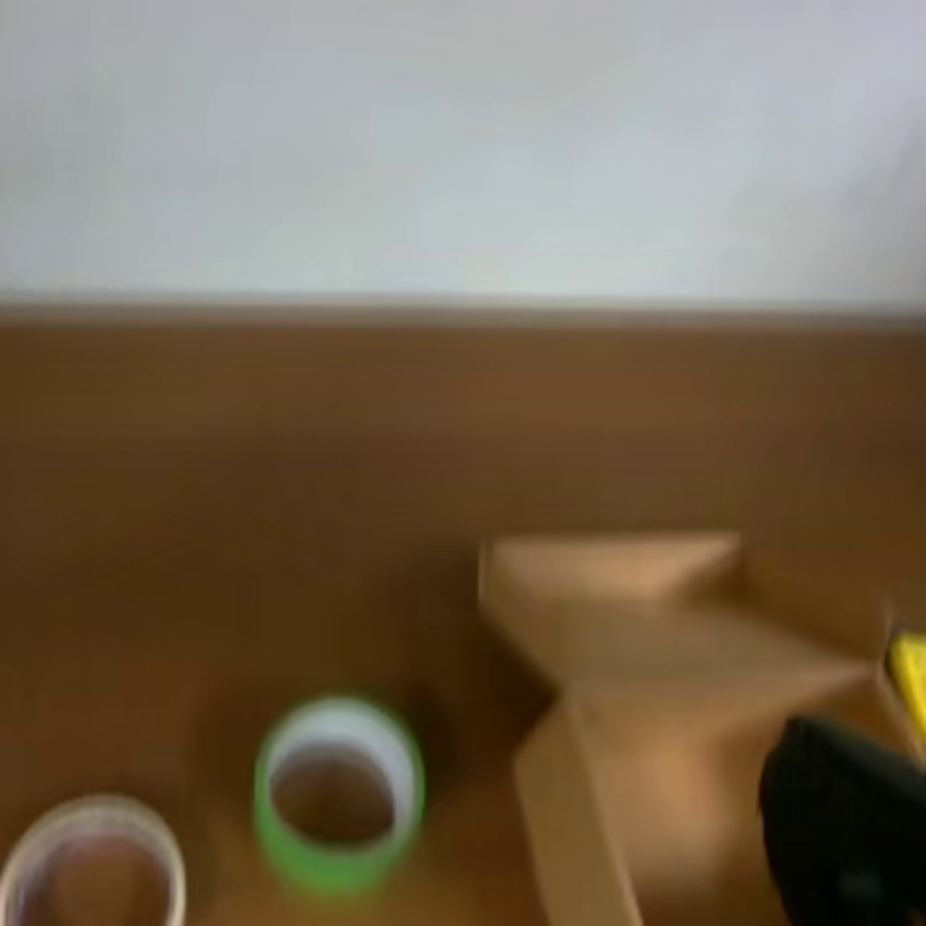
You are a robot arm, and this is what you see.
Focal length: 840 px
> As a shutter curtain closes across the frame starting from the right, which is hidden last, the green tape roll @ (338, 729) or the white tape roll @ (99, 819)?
the white tape roll
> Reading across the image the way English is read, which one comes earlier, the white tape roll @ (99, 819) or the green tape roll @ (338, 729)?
the white tape roll
